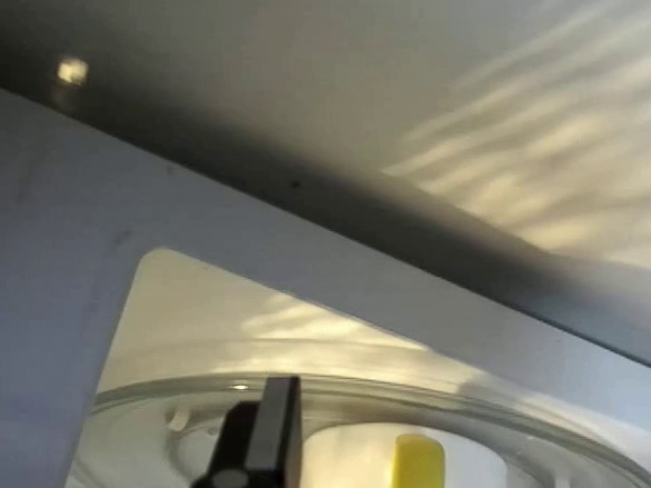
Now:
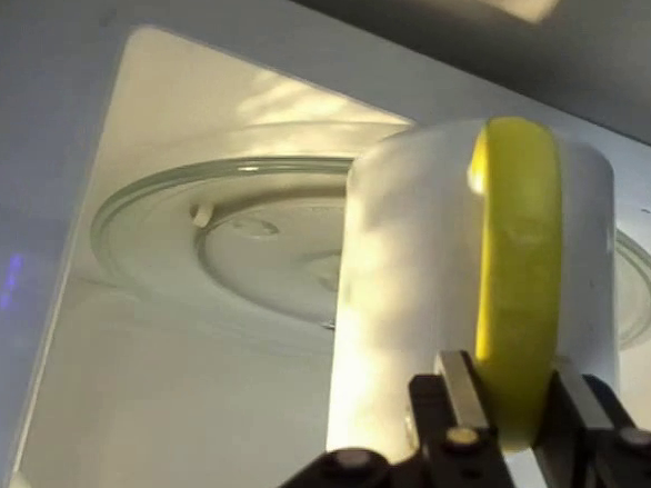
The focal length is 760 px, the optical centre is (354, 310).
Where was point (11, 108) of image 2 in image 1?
[6, 337]
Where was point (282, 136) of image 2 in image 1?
[285, 350]
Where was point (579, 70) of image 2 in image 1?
[590, 296]
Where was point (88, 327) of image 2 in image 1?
out of view
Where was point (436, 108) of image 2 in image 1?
[452, 336]
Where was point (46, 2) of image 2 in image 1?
[55, 221]
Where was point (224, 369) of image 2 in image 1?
out of view
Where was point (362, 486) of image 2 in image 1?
on the gripper
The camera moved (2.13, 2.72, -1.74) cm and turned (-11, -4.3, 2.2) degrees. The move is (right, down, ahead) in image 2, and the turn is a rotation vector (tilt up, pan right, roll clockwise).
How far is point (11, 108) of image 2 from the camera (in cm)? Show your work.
Match in image 1: (6, 337)
Lens distortion: small
Without the rotation = (6, 337) rotated by (11, 4.3, -2.2) degrees = (68, 204)
Disparity in y = 204 - 108 = 96 px
Pixels from centre = 204 - 310 = -106 px
Depth = (focal length * move down - pixels from centre * move ahead) / disparity = (760 * 2.72 - (-106) * (-1.74)) / 96 = (2067.2 - 184.44) / 96 = 1882.76 / 96 = 19.6 cm
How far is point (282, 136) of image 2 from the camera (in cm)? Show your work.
Match in image 1: (285, 350)
Lens distortion: small
Without the rotation = (285, 350) rotated by (11, 4.3, -2.2) degrees = (341, 205)
Disparity in y = 205 - 136 = 69 px
Pixels from centre = 205 - 310 = -105 px
Depth = (focal length * move down - pixels from centre * move ahead) / disparity = (760 * 2.72 - (-105) * (-1.74)) / 69 = (2067.2 - 182.7) / 69 = 1884.5 / 69 = 27.3 cm
